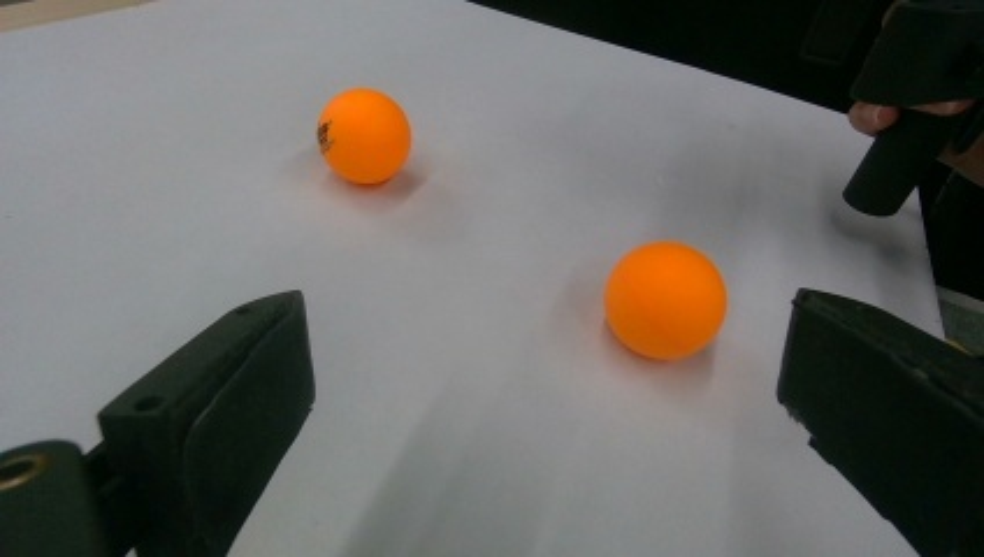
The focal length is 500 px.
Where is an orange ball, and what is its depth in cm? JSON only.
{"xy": [664, 288], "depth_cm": 15.5}
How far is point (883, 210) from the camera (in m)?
0.239
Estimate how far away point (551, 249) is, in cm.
21.2
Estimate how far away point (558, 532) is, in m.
0.131
